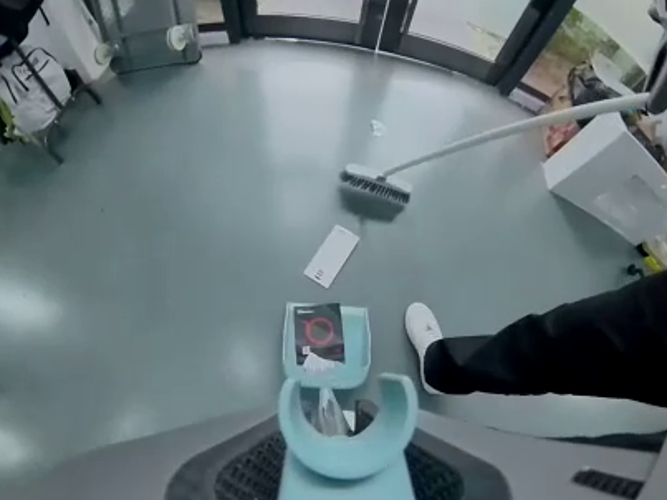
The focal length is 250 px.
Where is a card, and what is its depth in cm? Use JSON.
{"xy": [335, 257], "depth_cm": 82.2}
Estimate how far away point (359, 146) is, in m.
0.954
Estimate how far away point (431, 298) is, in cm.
82.7
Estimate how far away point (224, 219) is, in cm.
80.8
